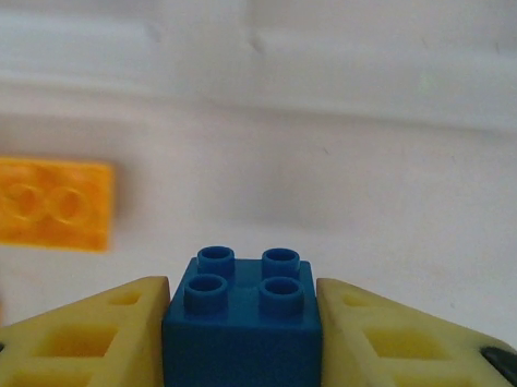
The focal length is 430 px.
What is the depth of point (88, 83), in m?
0.138
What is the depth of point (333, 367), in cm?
7.7
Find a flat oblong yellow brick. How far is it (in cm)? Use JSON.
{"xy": [27, 202], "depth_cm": 15.6}
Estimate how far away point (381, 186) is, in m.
0.166
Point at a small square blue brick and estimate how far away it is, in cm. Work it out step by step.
Location: (239, 327)
Endpoints: (164, 327), (321, 327)
Size in pixels = 321 - 164 = 157 px
Physical size: about 3.0 cm
Distance = focal length * physical size / size in pixels = 430 * 3.0 / 157 = 8.2 cm
